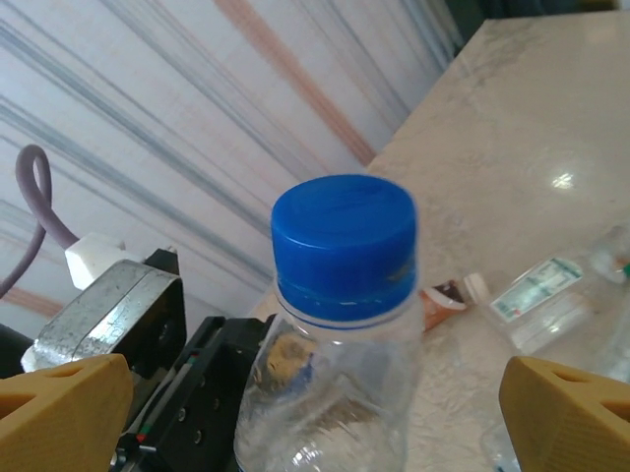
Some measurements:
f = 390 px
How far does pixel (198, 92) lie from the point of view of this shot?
56.5 cm.
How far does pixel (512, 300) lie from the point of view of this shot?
33.8 cm.
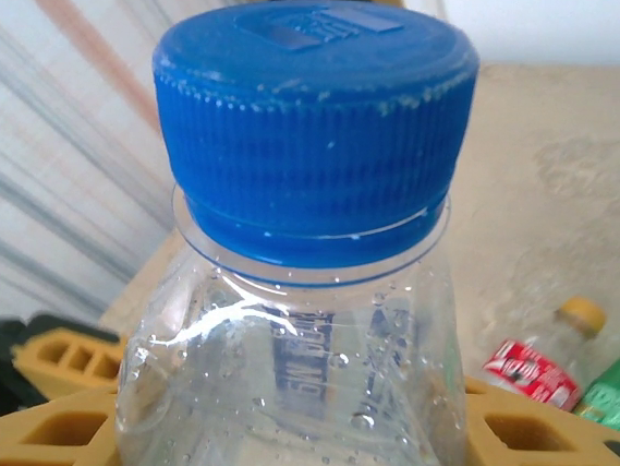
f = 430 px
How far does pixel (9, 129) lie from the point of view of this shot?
55.2 cm.
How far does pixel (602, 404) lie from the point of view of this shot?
30.4 cm.
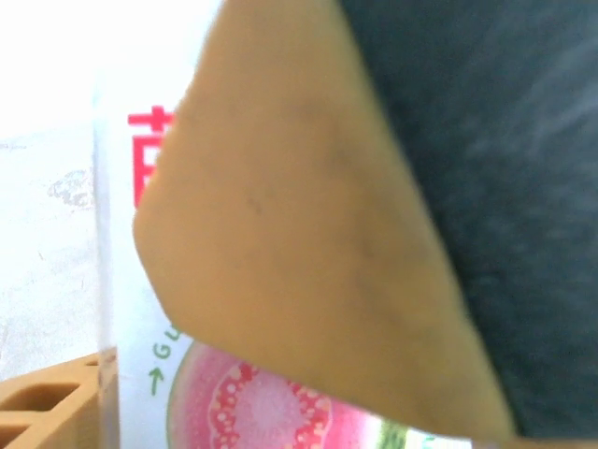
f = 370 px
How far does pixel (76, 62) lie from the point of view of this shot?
51.9 cm.
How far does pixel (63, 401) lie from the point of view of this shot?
7.1 cm.
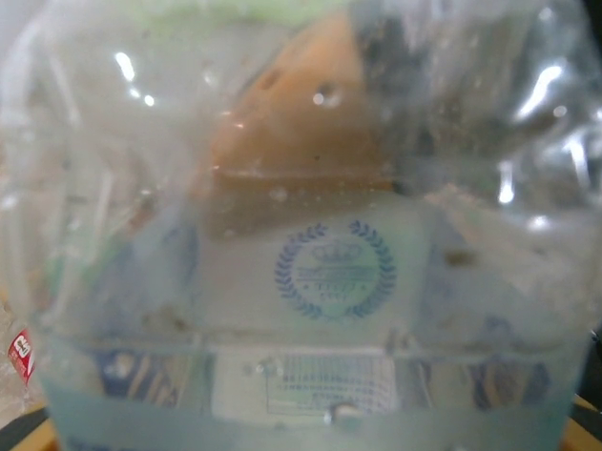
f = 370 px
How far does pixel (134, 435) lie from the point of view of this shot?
5.9 cm.
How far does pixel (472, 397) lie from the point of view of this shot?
7.0 cm.
